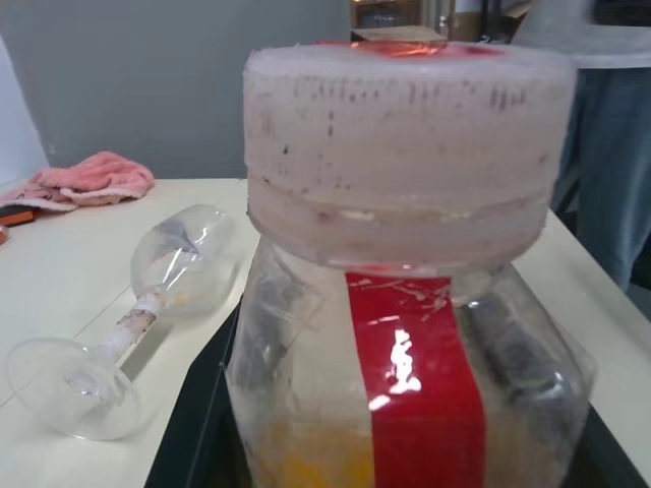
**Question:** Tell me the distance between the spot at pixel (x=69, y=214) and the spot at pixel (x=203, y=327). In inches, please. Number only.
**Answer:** 14.9

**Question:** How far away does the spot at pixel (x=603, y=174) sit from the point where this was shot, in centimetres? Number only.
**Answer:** 87.0

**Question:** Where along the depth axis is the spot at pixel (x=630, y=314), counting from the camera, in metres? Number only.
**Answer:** 0.274

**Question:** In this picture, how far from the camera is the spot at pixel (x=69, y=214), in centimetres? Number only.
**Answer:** 54.5

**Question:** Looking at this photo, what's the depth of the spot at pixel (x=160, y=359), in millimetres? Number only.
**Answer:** 264

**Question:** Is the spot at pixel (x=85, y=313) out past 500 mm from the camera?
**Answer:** No.

